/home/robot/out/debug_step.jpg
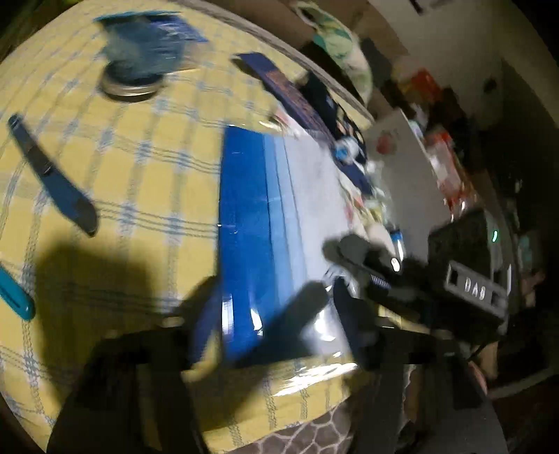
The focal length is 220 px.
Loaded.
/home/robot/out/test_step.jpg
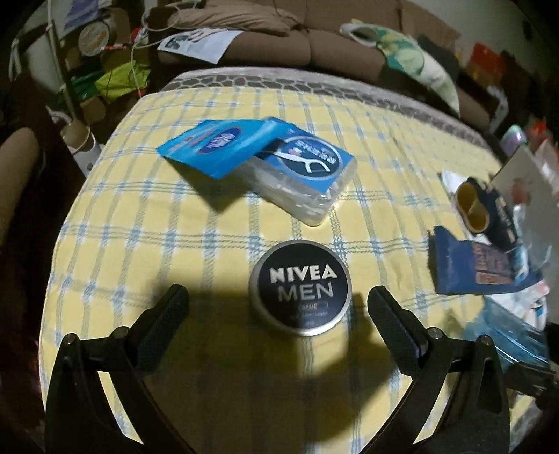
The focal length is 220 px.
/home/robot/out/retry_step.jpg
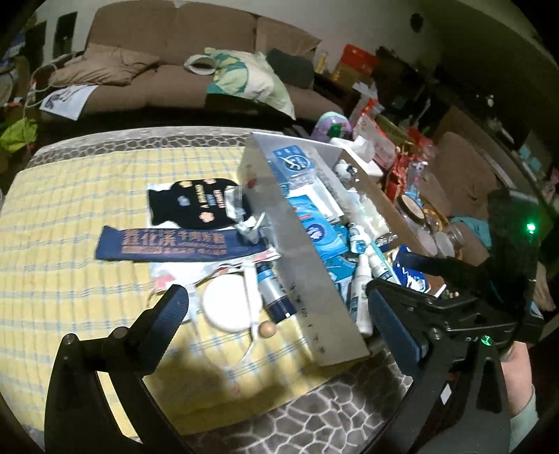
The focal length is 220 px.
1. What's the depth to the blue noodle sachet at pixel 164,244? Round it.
Approx. 28 cm
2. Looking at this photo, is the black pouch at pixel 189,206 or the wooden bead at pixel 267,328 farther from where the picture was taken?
The black pouch
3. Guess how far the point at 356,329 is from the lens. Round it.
Approx. 19 cm
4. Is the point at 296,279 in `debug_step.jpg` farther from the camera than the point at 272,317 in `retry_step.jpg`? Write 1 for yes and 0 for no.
0
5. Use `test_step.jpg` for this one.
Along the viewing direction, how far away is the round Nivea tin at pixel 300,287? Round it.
Approx. 11 cm
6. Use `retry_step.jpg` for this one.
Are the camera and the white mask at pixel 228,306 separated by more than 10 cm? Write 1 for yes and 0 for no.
1
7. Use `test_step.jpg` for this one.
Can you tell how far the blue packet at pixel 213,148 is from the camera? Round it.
Approx. 14 cm
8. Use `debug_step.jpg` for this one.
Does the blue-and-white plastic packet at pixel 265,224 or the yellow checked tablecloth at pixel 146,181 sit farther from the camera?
The blue-and-white plastic packet
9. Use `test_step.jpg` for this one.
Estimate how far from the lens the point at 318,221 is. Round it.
Approx. 14 cm
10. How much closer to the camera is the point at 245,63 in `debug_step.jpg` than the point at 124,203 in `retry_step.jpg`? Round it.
8 cm
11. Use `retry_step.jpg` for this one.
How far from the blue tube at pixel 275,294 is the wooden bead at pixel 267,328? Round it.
Approx. 5 cm
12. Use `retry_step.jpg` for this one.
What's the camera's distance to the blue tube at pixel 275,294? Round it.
Approx. 28 cm
